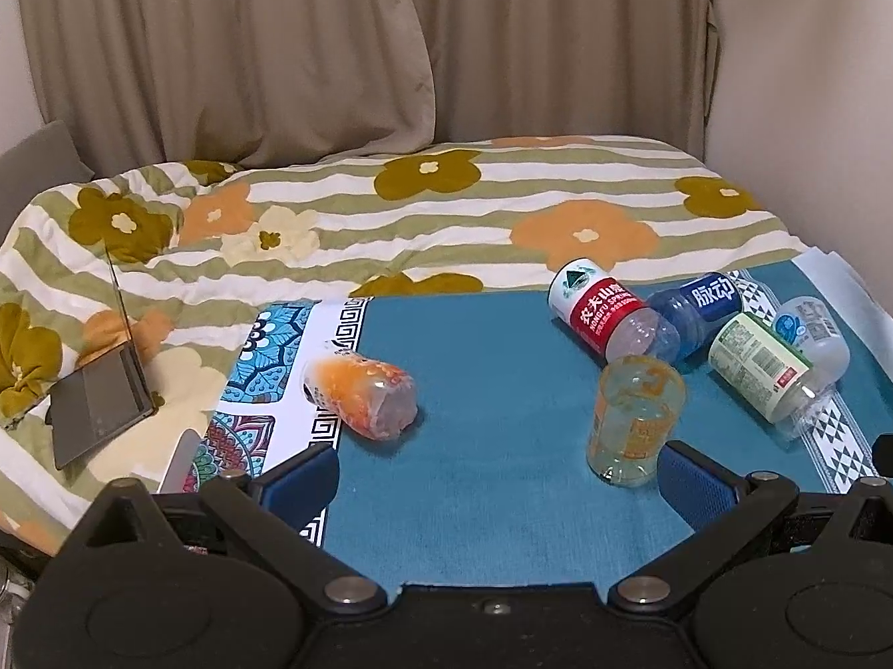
Q1. Could you tell me how long the orange bottle is in the real world? (in cm) Roughly is fine. Number only.
A1. 9

Q2. Okay, the floral-blanket bed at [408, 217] versus the orange bottle: which one's closer to the camera?
A2. orange bottle

Q3. how far is it the floral-blanket bed to the teal cloth at [496, 378]
(in cm) Roughly is fine. Number only.
A3. 70

Q4. I'd like to know which is nearer the camera: the teal cloth or the laptop.
A4. teal cloth

